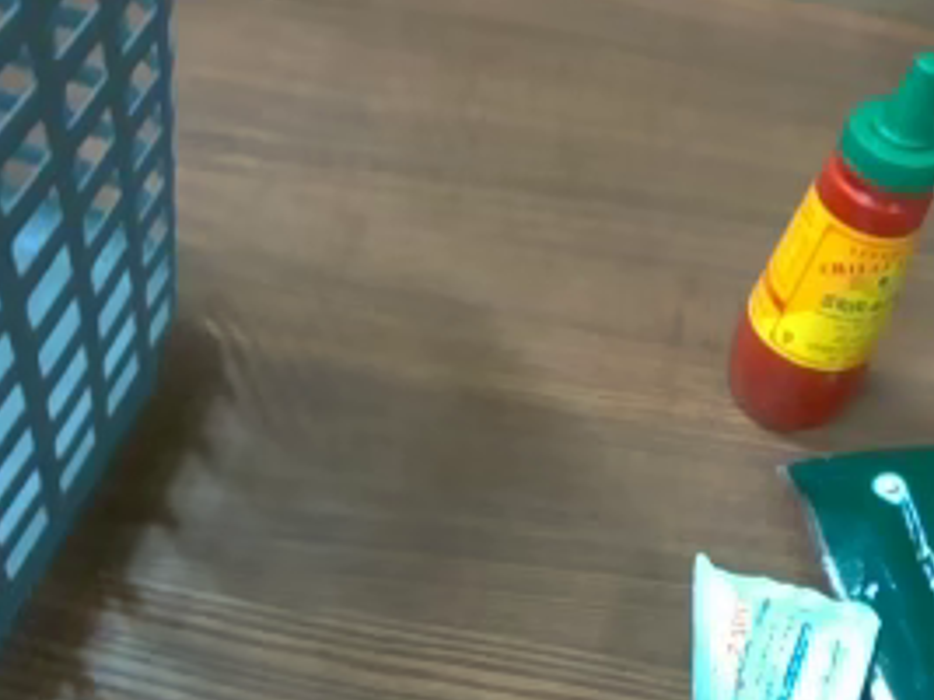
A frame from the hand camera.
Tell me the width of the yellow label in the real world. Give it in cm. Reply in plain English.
Width-wise, the yellow label comes in at 5.4 cm.

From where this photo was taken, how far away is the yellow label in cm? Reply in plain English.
The photo places the yellow label at a depth of 46.9 cm.

